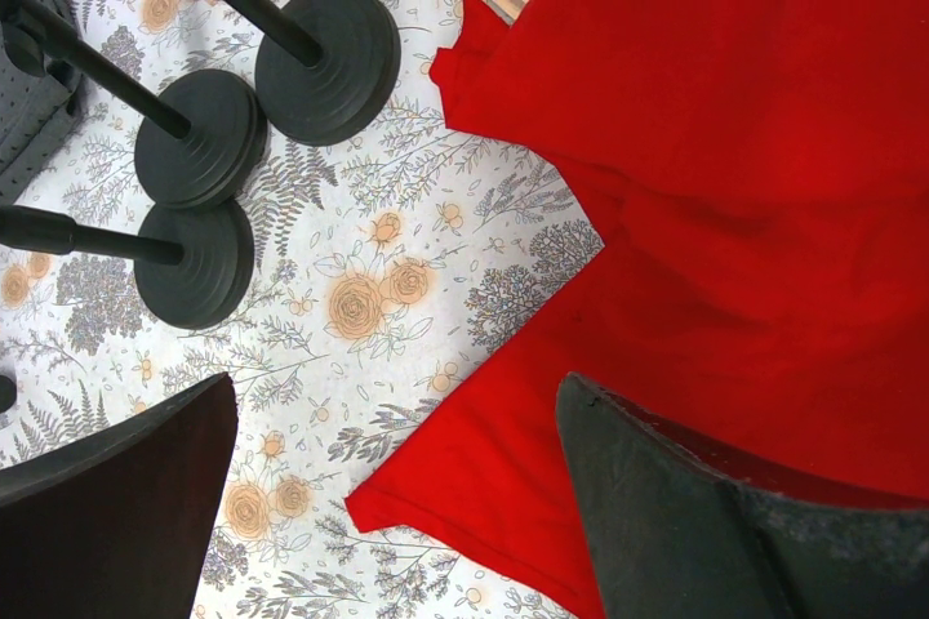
- Looking at the image, how far left or right of the fingertips is the red cloth near <733, 119>? A rough figure will do.
- Right by 13 centimeters
- Tell me how far into the scene the red cloth near <733, 119> sits, measured from the camera. A rough figure will do.
- 21 centimeters
